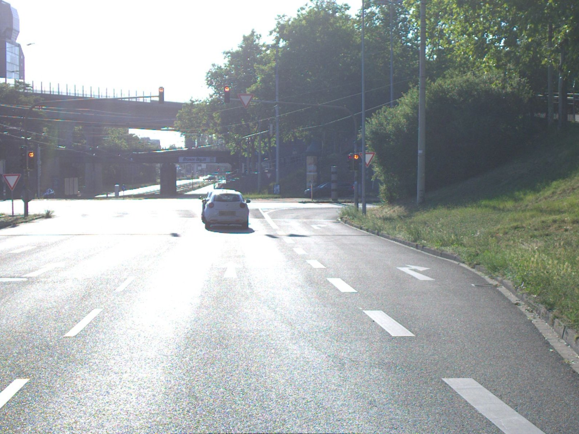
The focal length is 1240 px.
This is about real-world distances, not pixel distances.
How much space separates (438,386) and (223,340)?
331cm

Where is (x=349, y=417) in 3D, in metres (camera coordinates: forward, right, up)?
(8.40, 0.40, -1.35)

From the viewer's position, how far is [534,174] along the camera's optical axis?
2096 inches

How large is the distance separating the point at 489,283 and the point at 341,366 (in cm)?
1040

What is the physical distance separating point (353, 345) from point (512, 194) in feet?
121

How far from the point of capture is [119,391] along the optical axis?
30.8ft

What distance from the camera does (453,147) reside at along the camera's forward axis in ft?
202

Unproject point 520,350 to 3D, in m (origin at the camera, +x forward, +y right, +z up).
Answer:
(11.94, 2.22, -1.28)

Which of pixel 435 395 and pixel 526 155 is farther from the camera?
pixel 526 155

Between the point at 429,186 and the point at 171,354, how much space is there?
151 ft

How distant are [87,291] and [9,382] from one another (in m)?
8.44

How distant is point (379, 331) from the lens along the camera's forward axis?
532 inches

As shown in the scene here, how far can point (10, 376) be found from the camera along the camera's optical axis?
33.0 feet

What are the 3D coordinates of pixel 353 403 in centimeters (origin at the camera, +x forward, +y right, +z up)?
(893, 46, -133)

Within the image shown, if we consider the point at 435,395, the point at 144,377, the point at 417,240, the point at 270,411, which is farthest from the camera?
the point at 417,240

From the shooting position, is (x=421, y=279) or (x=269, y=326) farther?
(x=421, y=279)

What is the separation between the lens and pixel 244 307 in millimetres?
16083

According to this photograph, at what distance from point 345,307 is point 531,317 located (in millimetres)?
2465

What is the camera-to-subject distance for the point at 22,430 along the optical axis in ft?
25.4

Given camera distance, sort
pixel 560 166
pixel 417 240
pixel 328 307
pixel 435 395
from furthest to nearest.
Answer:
pixel 560 166 → pixel 417 240 → pixel 328 307 → pixel 435 395

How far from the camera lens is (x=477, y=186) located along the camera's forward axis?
185ft

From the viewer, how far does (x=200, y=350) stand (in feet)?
38.0

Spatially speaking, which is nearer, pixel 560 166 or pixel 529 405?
pixel 529 405
